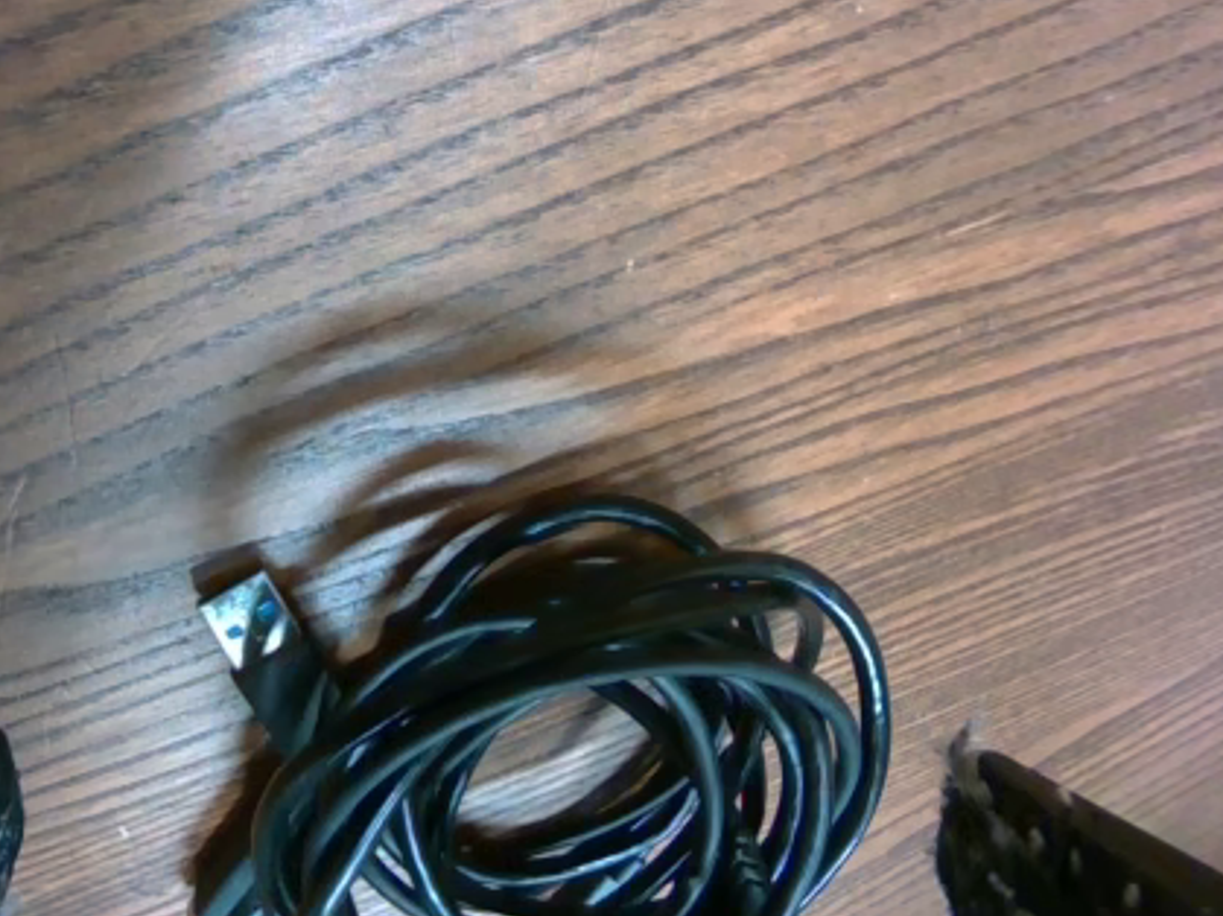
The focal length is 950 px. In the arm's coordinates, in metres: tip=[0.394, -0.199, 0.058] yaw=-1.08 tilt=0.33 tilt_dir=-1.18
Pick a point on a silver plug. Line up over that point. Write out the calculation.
Silver plug: pixel (243, 619)
Where the gripper would land: (352, 478)
Gap right in the image ≈ -0.020 m
Gap up in the image ≈ -0.019 m
Image right, in the arm's axes = (cos(yaw), sin(yaw)) = (cos(-1.08), sin(-1.08)) = (0.471, -0.882)
Image up, in the arm's axes = (-sin(yaw), cos(yaw)) = (0.882, 0.471)
Move = gap right × image right + gap up × image up = -0.020 × (0.471, -0.882) + (-0.019) × (0.882, 0.471) = (-0.026, 0.009) m
Target = tip + move = (0.394, -0.199) + (-0.026, 0.009) = (0.368, -0.190) m
Length of the move = √((-0.026)² + 0.009²) = 0.028 m
Lined up to begin with (within 0.02 m)? 0.028 ≥ 0.02, so no
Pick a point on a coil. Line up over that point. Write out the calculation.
Coil: pixel (576, 759)
Where the gripper would land: (352, 478)
Gap right in the image ≈ 0.044 m
Gap up in the image ≈ -0.078 m
Image right, in the arm's axes = (cos(yaw), sin(yaw)) = (cos(-1.08), sin(-1.08)) = (0.471, -0.882)
Image up, in the arm's axes = (-sin(yaw), cos(yaw)) = (0.882, 0.471)
Move = gap right × image right + gap up × image up = 0.044 × (0.471, -0.882) + (-0.078) × (0.882, 0.471) = (-0.048, -0.076) m
Target = tip + move = (0.394, -0.199) + (-0.048, -0.076) = (0.346, -0.275) m
Length of the move = √((-0.048)² + (-0.076)²) = 0.090 m
Lined up to begin with (within 0.02 m)? 0.090 ≥ 0.02, so no
